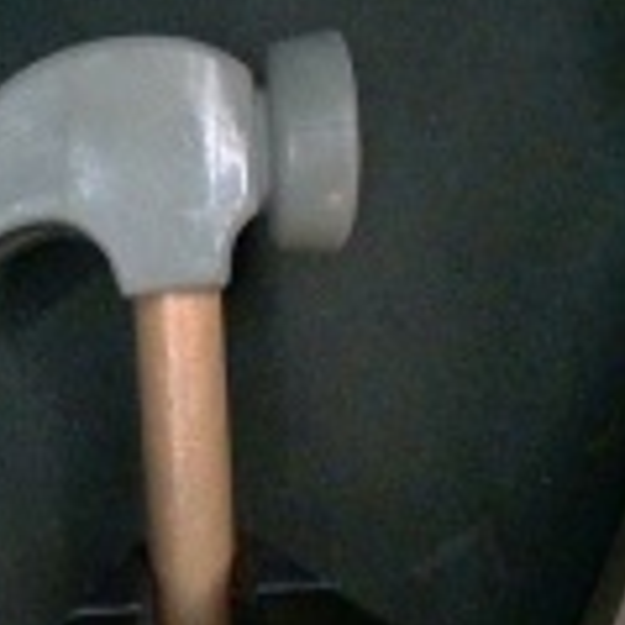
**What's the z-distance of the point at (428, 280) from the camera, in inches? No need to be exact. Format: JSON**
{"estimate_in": 7}

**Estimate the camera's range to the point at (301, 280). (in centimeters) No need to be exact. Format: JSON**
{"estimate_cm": 18}

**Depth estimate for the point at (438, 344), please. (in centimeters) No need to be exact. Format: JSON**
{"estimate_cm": 18}

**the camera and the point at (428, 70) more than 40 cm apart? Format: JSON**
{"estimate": false}

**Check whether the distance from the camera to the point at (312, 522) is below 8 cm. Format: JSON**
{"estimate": false}

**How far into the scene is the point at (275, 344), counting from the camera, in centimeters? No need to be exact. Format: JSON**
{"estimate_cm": 18}

